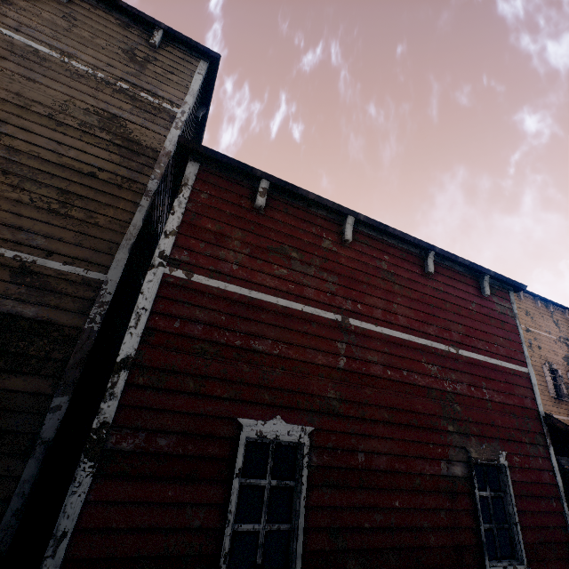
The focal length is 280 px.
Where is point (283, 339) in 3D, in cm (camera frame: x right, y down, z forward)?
(-2, 80, 415)

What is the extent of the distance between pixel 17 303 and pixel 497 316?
893 cm

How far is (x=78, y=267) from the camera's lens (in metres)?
4.21

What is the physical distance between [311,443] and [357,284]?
2.71m

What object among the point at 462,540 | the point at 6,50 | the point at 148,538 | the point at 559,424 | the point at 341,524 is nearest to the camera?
the point at 148,538

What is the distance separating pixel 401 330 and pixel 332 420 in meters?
2.17

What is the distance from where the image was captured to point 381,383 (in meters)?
4.61

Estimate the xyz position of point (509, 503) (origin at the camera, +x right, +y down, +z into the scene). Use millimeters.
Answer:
(3797, 3692, 4793)

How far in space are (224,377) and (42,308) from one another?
105 inches

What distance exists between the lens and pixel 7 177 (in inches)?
167

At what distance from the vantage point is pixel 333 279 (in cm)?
496

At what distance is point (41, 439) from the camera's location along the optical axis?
133 inches

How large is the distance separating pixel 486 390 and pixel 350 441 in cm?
339

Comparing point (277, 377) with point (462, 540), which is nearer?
point (277, 377)

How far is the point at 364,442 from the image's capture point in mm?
4109

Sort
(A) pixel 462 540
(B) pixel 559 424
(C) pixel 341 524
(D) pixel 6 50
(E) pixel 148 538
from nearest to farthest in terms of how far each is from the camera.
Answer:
(E) pixel 148 538
(C) pixel 341 524
(A) pixel 462 540
(D) pixel 6 50
(B) pixel 559 424

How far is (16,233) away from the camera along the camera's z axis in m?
4.05

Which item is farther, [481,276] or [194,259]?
[481,276]

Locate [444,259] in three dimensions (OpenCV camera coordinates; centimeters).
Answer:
(364, -58, 648)

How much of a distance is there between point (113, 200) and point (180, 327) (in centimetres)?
276

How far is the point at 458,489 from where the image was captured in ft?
14.7

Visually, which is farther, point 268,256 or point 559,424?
point 559,424

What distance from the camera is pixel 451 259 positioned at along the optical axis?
636 cm
